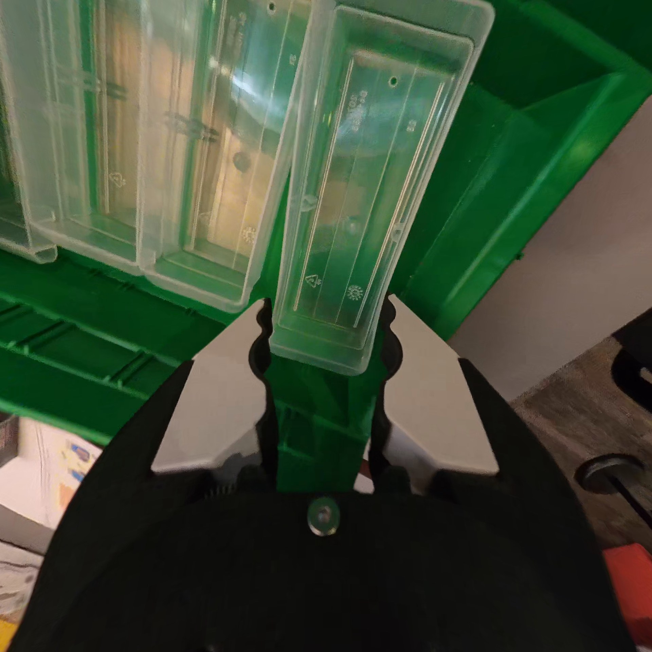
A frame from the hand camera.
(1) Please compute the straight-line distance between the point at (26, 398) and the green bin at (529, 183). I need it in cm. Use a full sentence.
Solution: In the real scene, the point at (26, 398) and the green bin at (529, 183) are separated by 23.3 cm, point to point.
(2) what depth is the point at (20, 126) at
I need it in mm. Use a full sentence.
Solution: The camera sees the point at (20, 126) at a depth of 123 mm.
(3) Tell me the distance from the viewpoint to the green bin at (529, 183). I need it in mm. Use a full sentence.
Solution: Looking through the camera, the green bin at (529, 183) is about 108 mm away.
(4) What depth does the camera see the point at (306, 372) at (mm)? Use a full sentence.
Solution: Relative to the camera, the point at (306, 372) sits at a depth of 203 mm.
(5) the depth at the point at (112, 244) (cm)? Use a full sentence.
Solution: From the lens, the point at (112, 244) is about 15.3 cm away.
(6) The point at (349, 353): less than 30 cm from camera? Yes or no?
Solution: yes
